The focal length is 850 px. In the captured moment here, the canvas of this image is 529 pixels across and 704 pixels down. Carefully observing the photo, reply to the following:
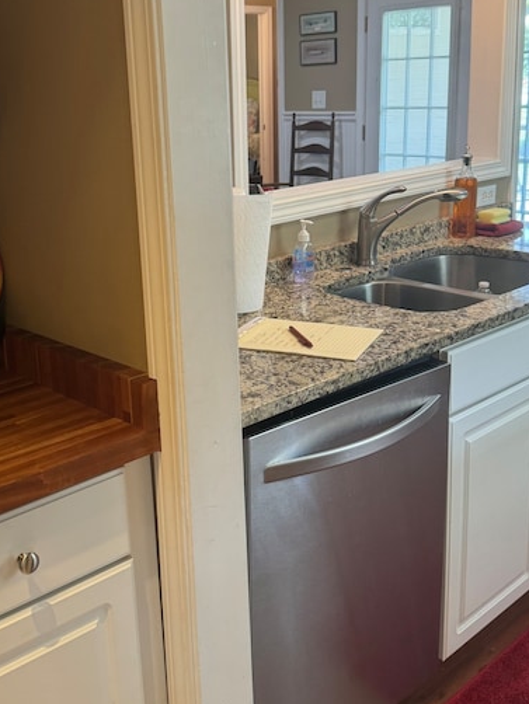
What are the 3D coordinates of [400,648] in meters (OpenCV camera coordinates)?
(0.29, 0.63, 1.90)

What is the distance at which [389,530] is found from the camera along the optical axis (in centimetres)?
177

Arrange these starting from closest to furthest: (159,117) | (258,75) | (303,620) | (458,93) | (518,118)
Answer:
1. (159,117)
2. (303,620)
3. (518,118)
4. (458,93)
5. (258,75)

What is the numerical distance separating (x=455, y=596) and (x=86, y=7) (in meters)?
1.52

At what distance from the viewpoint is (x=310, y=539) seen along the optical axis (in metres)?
1.60

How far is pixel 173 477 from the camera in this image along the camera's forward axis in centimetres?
130

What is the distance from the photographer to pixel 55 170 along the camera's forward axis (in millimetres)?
1337

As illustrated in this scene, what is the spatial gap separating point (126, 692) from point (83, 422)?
430 millimetres

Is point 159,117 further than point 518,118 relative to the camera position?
No

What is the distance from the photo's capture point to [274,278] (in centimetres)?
228

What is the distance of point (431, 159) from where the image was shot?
5694 millimetres

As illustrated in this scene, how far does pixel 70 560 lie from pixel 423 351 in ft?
2.77

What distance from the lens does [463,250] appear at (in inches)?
105

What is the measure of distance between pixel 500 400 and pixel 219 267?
101 cm

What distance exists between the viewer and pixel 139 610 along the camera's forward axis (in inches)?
53.4

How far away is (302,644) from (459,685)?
27.8 inches

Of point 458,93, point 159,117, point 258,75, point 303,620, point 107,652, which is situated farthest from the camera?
point 258,75

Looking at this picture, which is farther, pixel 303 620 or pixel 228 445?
pixel 303 620

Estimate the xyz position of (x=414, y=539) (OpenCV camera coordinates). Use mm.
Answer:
(313, 390, 1839)

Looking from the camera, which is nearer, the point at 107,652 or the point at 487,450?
the point at 107,652

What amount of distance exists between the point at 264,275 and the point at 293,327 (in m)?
0.23

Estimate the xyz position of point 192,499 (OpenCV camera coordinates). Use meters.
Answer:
(-0.11, 0.22, 1.30)

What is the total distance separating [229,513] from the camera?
1.36 metres
